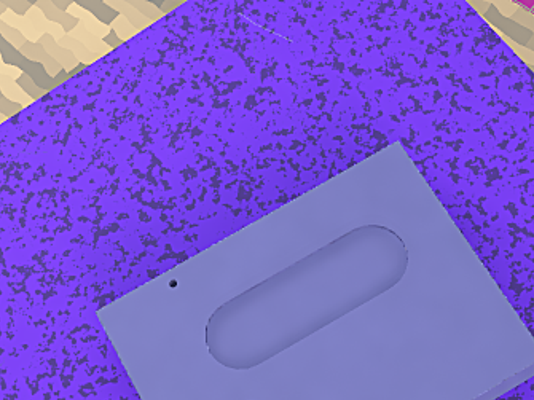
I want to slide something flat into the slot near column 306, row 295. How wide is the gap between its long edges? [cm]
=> 3.7 cm
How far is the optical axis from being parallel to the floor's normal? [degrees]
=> 24°
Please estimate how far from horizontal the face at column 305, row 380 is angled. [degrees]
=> 0°
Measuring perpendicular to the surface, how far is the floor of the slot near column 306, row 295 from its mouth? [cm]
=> 0.3 cm
